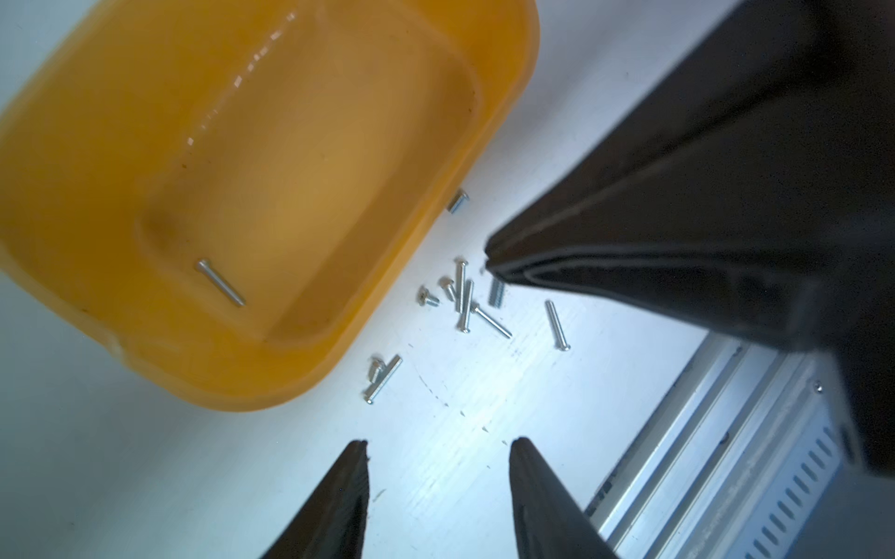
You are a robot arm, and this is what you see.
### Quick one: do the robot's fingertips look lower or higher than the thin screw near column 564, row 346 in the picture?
lower

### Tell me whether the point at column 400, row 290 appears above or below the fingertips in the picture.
above

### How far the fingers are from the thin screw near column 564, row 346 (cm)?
14.7

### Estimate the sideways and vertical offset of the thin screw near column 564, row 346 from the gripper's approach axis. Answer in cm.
right by 8.3, down by 5.1

